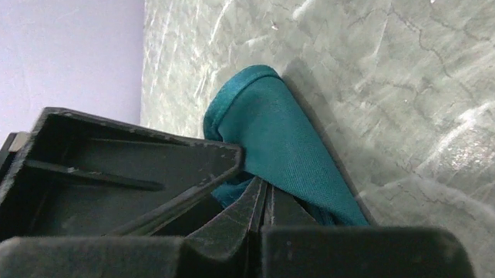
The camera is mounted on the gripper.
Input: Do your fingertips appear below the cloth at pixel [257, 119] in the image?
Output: Yes.
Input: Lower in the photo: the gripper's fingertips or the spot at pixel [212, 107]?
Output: The gripper's fingertips.
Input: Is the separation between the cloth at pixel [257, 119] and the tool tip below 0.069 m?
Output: Yes.
